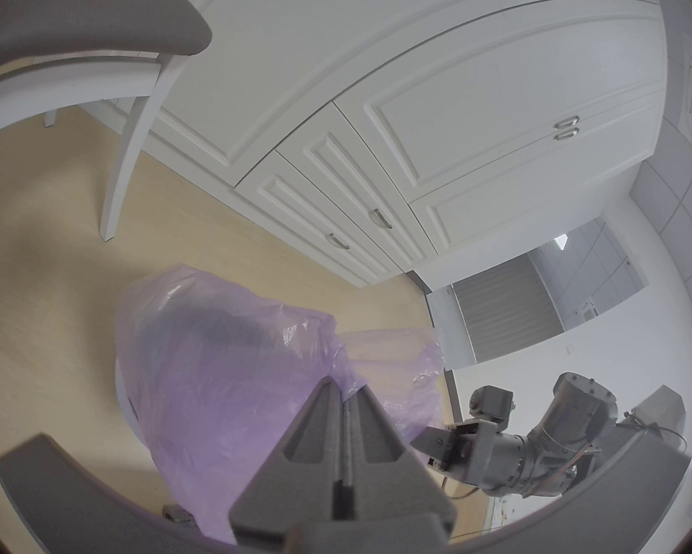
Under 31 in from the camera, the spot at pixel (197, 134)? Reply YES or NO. YES
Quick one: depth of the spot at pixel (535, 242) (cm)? roughly 190.8 cm
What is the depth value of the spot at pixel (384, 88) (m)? roughly 0.372 m
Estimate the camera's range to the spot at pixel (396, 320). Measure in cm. roughly 149.1 cm
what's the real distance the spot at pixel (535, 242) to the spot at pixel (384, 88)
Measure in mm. roughly 2506 mm
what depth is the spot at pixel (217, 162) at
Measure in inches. roughly 18.8 in
